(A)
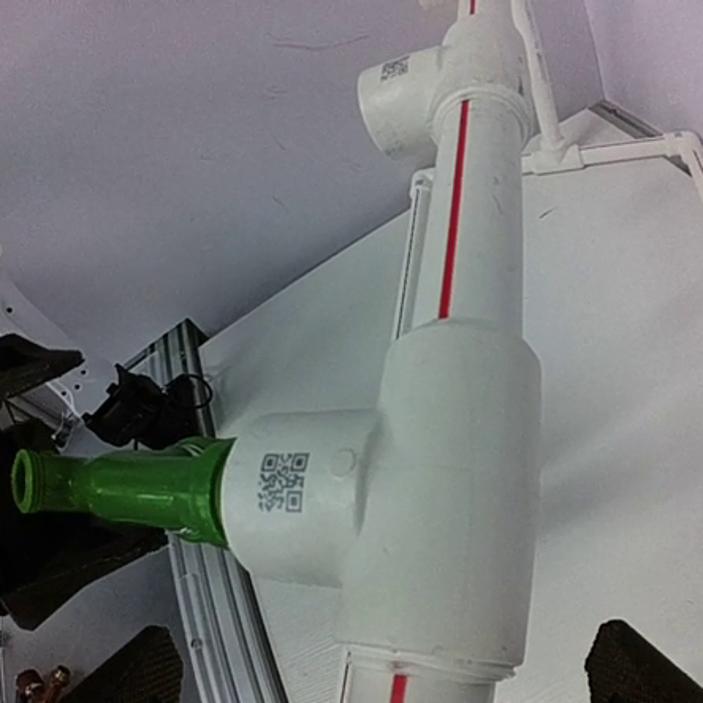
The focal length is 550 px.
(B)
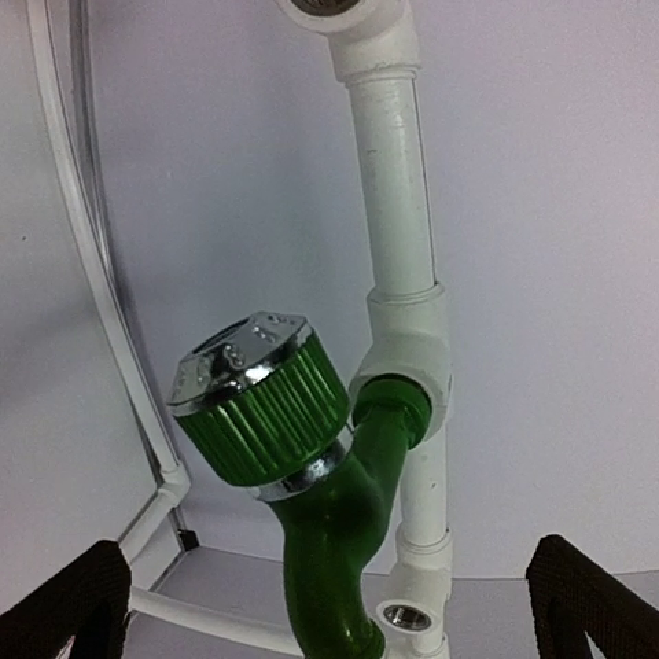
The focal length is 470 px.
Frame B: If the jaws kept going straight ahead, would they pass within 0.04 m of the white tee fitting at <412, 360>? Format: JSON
{"value": true}
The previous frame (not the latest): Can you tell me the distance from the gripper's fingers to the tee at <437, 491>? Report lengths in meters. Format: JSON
{"value_m": 0.03}
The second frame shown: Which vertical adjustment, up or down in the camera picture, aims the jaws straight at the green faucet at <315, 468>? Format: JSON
{"value": "up"}
